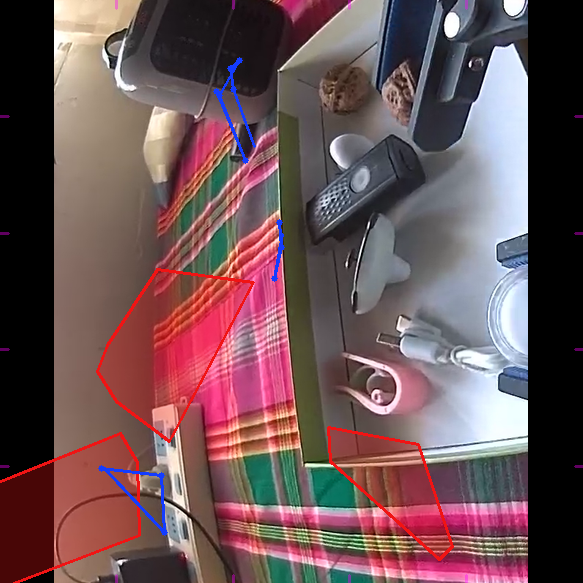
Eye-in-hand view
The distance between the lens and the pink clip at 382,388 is 19.5cm.
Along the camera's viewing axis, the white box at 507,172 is 16.4cm out.
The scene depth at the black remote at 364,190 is 20.2cm.
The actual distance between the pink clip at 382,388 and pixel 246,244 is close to 18.0cm.
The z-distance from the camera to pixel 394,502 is 19.2cm.
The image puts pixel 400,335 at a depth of 18.5cm.
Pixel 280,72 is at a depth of 27.0cm.
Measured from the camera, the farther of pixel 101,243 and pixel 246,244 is pixel 101,243.
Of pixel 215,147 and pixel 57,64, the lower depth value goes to pixel 215,147.
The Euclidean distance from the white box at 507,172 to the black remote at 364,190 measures 6.5cm.
